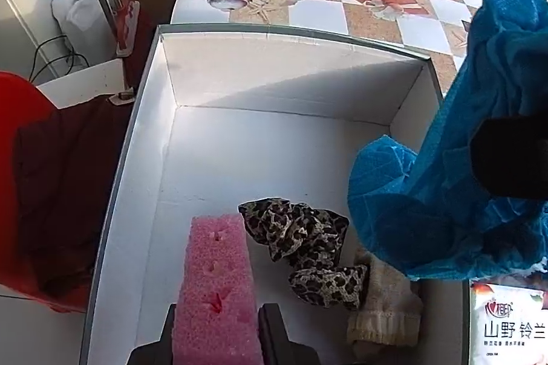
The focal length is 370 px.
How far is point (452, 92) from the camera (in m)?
0.089
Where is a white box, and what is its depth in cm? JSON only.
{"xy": [292, 77], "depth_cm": 27.4}
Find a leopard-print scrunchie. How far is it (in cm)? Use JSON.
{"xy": [307, 249], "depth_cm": 23.2}
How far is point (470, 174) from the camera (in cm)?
8.4
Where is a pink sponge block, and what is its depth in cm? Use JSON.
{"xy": [222, 294], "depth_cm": 9.8}
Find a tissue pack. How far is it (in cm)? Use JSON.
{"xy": [528, 342], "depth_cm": 18.4}
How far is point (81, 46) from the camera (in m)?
0.941
